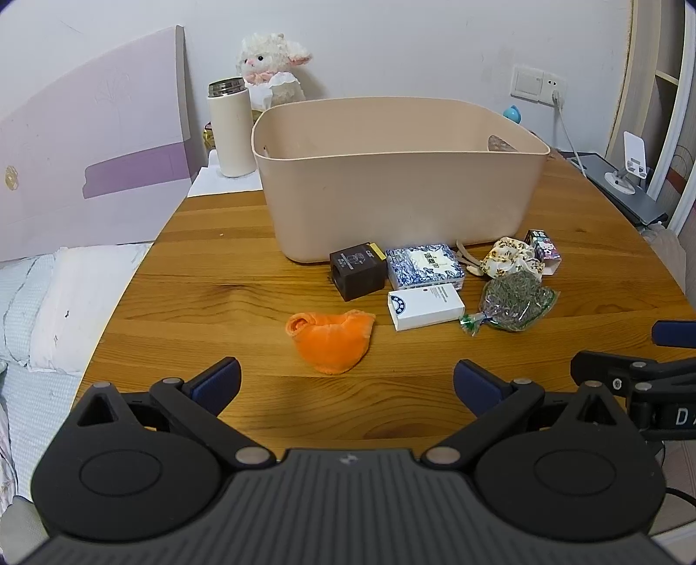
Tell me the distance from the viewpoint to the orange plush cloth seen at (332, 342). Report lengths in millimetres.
It's 228 millimetres away.
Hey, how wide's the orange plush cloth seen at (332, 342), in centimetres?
Around 5.4 centimetres, I'd say.
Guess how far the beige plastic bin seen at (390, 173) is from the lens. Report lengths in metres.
Around 0.244 metres.
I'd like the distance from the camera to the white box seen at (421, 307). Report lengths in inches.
I'd say 10.3 inches.
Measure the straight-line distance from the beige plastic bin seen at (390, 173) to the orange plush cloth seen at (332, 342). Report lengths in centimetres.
Straight line: 13.7 centimetres.
